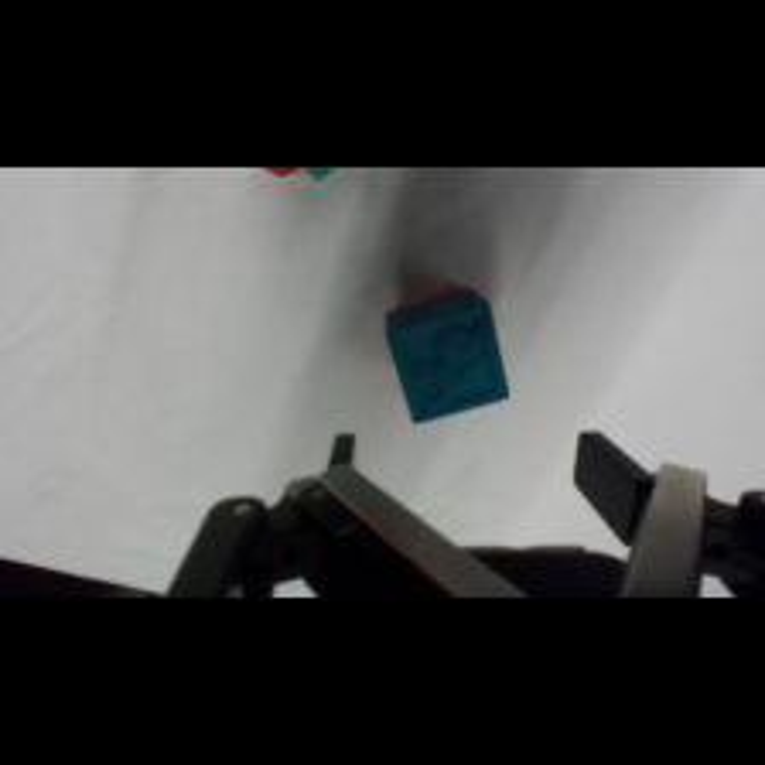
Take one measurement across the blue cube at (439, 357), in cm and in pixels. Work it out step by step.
Actual span ≈ 5.5 cm
Edges: (397, 370), (495, 341)
Apparent span = √((495 − 397)² + (370 − 341)²) = 102 px
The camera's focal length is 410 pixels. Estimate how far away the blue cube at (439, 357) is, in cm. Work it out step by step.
Distance = focal length × actual span / apparent span = 410 × 5.5 / 102 = 22.1 cm
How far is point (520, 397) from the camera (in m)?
0.34
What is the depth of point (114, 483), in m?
0.34
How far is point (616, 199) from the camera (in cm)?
29.0
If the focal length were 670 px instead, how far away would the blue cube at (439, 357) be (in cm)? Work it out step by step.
Distance = focal length × actual span / apparent span = 670 × 5.5 / 102 = 36.1 cm
